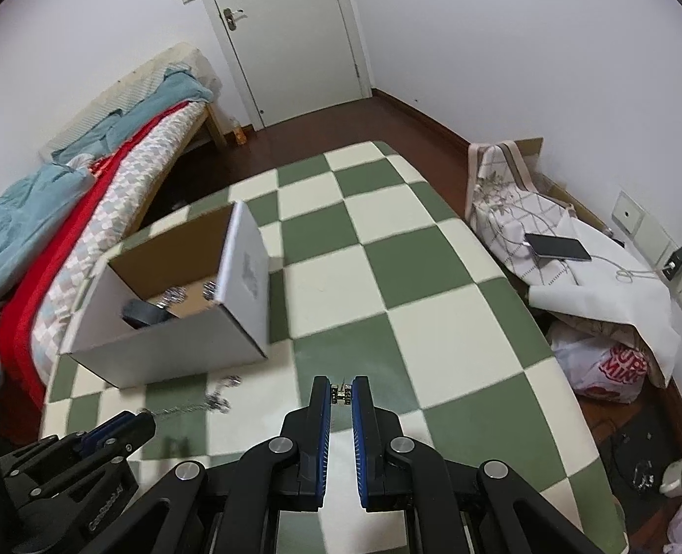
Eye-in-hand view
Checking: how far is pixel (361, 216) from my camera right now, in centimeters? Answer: 31.1 centimeters.
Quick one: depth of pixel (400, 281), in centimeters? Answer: 24.3 centimeters.
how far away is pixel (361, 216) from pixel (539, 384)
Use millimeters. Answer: 228 millimeters.
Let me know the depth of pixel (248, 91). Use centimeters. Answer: 185.4 centimeters.
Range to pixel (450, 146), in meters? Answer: 1.315 meters.
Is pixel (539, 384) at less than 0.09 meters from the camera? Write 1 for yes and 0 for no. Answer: 0
